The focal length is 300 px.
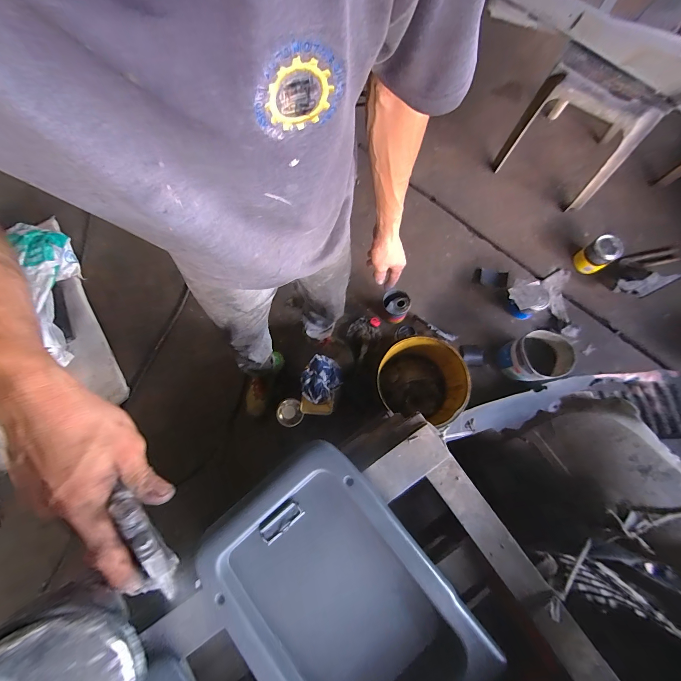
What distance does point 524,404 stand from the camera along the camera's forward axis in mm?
1077

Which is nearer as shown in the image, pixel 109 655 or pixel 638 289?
pixel 109 655

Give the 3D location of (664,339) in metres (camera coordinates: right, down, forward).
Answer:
(1.191, -0.004, 1.113)

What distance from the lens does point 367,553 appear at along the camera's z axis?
485 mm

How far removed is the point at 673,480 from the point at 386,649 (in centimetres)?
51.8

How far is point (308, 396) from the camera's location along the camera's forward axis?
951mm

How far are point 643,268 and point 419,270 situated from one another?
32.97 inches

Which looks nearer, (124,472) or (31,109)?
(31,109)

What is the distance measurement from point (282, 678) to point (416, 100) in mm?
737

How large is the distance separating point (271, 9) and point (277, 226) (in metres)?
0.206

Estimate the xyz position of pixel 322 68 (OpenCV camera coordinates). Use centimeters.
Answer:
(-1.1, -16.5, 18.3)

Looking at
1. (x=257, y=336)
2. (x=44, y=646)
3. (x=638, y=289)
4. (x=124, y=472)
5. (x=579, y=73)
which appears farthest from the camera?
(x=638, y=289)

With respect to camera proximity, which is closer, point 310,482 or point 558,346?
point 310,482

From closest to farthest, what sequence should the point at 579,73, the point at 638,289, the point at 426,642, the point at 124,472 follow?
the point at 124,472 → the point at 426,642 → the point at 579,73 → the point at 638,289

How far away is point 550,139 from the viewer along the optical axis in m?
1.313

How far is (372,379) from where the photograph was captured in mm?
1176

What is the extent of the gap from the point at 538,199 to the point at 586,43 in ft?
1.561

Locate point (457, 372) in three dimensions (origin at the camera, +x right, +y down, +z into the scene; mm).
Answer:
(361, 99, 934)

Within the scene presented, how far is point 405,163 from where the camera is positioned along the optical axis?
40.4 cm

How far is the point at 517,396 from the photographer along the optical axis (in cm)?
109.9

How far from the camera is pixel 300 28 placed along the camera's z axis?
161 millimetres

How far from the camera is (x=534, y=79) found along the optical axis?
1399 millimetres

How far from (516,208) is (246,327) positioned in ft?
4.081
